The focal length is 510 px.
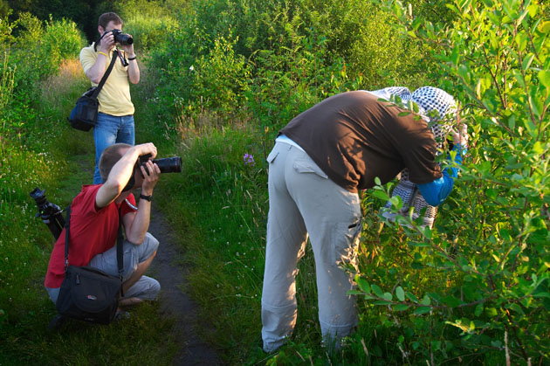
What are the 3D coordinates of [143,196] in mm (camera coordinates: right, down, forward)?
(-946, 101, 3695)

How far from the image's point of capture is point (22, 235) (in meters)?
5.14

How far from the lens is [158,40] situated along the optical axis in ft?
71.9

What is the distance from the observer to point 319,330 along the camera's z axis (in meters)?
3.24

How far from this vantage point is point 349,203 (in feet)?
8.62

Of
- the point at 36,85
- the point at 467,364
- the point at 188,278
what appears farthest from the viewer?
the point at 36,85

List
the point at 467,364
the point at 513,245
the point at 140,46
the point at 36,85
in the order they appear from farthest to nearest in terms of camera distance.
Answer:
the point at 140,46 → the point at 36,85 → the point at 467,364 → the point at 513,245

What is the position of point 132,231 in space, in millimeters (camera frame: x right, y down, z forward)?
(-1058, 356, 3803)

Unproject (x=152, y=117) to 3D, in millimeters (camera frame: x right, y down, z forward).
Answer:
(-2262, -1207, 9461)

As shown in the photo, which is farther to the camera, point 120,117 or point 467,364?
point 120,117

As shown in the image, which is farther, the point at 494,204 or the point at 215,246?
the point at 215,246

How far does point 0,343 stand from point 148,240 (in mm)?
1227

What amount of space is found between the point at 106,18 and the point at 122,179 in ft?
9.94

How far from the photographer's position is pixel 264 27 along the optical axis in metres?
8.80

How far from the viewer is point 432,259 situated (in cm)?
271

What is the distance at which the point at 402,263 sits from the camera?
10.4 feet

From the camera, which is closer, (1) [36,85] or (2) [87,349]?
(2) [87,349]

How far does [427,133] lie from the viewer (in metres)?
2.49

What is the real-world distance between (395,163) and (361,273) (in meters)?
0.71

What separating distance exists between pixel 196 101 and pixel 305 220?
5722 millimetres

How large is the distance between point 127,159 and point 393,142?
1916 millimetres

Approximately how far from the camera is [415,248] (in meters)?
3.04

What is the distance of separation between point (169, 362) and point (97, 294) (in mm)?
685
